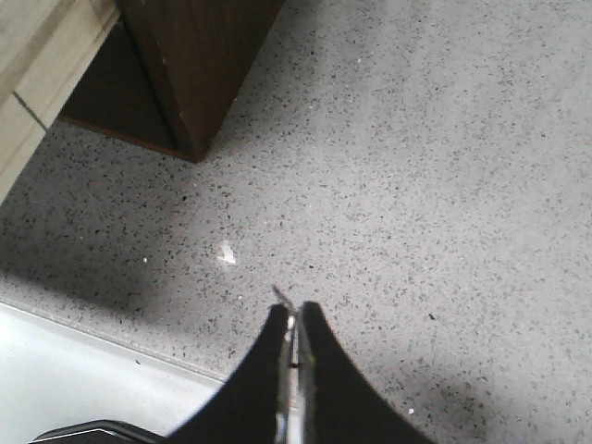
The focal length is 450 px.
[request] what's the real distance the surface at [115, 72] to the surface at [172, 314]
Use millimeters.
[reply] 133 mm
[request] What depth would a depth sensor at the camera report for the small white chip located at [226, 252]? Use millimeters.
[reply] 272 mm
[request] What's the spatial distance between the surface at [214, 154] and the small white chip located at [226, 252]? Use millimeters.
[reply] 69 mm
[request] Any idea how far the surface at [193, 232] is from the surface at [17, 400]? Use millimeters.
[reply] 126 mm
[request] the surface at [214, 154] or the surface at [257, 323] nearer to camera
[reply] The surface at [257, 323]
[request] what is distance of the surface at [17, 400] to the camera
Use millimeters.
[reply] 239 mm
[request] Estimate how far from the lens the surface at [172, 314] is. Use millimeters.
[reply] 257 mm
